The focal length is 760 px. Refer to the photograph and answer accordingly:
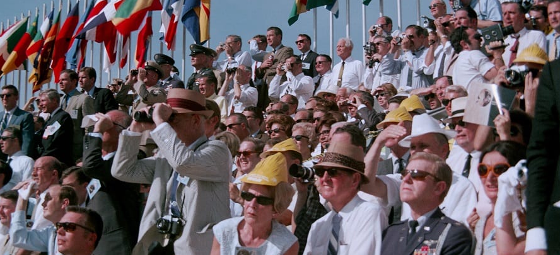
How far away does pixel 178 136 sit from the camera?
5817 millimetres

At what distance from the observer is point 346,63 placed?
1284cm

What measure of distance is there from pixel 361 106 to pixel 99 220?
4.06 metres

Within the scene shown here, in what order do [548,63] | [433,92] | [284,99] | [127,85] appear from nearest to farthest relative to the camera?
[548,63]
[433,92]
[284,99]
[127,85]

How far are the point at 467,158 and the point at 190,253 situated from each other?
227 centimetres

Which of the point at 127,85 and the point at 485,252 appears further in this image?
the point at 127,85

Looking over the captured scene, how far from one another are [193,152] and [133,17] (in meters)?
11.4

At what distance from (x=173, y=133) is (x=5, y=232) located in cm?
290

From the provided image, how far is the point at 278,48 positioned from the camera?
14.0 meters

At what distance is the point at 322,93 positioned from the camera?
36.1 ft

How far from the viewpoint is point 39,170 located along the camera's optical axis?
7882 millimetres

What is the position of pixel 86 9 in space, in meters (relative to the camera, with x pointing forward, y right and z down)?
(20.42, -5.24, -3.21)

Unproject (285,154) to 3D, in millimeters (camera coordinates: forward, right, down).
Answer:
(6701, 53, 239)

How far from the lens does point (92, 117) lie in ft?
22.1

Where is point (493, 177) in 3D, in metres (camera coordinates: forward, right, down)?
(4.67, 1.30, 0.31)

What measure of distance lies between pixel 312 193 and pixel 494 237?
170cm

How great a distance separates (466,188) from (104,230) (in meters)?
2.96

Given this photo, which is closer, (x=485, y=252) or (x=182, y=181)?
(x=485, y=252)

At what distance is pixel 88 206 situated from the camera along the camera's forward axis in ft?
21.2

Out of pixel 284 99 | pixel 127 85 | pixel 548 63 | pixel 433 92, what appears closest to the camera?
pixel 548 63

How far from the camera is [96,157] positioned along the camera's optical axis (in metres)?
6.24

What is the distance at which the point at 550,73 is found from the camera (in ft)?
10.6

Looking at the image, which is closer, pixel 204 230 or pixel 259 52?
pixel 204 230
